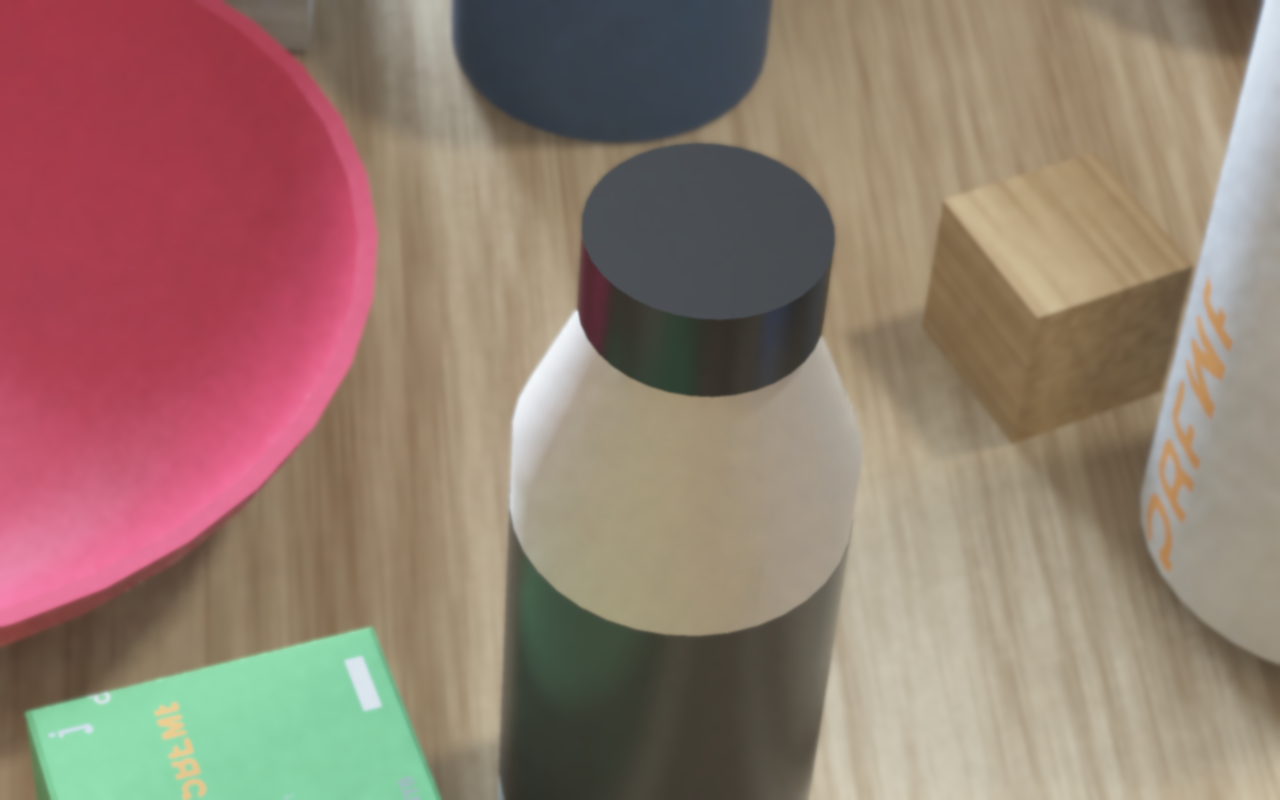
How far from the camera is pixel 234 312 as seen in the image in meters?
0.517

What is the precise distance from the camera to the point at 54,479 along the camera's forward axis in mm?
502

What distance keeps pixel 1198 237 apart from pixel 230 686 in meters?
0.205

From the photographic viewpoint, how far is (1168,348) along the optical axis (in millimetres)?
526

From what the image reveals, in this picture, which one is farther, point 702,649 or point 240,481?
point 240,481

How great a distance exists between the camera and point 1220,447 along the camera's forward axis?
1.545ft

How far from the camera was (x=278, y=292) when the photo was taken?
0.512m

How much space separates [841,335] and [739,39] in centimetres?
6.0

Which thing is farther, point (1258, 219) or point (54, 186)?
point (54, 186)

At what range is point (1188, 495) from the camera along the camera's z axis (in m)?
0.484

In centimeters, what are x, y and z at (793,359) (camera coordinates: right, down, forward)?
(1.8, -0.5, 38.2)

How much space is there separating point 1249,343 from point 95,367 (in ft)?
0.604

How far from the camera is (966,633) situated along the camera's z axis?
1.628ft

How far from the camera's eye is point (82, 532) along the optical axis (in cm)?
49.3

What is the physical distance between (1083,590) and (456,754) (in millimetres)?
102

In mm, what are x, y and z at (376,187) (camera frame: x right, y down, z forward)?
(-45, -37, 557)

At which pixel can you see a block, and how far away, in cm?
(1055, 296), 50.6 cm

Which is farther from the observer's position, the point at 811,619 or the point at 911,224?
the point at 911,224
